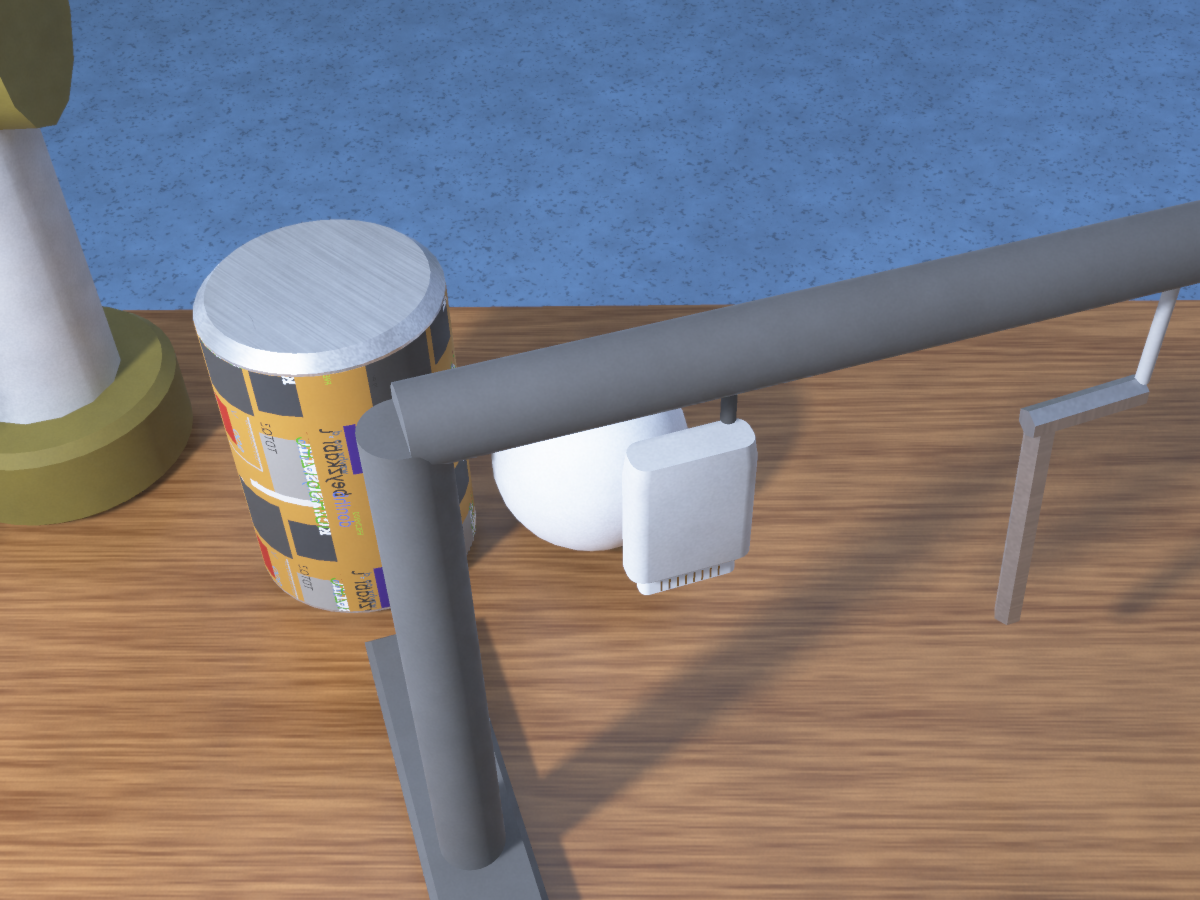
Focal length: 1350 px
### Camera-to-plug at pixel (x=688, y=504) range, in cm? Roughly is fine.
29 centimeters

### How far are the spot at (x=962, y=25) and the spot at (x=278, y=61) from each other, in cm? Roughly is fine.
111 centimeters

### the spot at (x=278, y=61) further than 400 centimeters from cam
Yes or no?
No

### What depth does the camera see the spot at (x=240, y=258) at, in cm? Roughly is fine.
41 centimeters

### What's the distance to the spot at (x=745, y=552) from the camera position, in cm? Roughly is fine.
31 centimeters

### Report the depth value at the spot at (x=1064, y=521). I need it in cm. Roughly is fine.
47 centimeters

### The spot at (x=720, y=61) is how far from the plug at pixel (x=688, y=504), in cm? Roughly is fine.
195 centimeters

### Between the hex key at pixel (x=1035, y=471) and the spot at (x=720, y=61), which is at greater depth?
The spot at (x=720, y=61)

